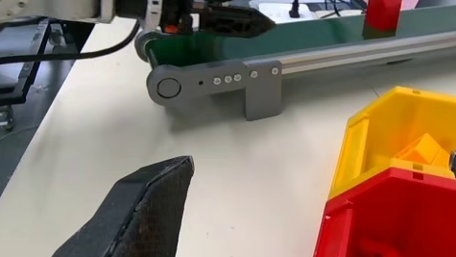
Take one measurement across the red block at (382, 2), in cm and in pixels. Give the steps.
Real size ≈ 4.1 cm
Endpoints: (369, 0), (400, 5)
Size in pixels = √((400 − 369)² + (5 − 0)²) = 31 px
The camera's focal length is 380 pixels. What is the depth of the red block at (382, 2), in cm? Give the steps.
Depth = focal length × real size / size in pixels = 380 × 4.1 / 31 = 50.3 cm
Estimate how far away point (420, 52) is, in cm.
52.0
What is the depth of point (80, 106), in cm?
43.6
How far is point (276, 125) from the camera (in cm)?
42.5
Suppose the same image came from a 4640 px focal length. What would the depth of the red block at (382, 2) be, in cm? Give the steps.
Depth = focal length × real size / size in pixels = 4640 × 4.1 / 31 = 613.7 cm
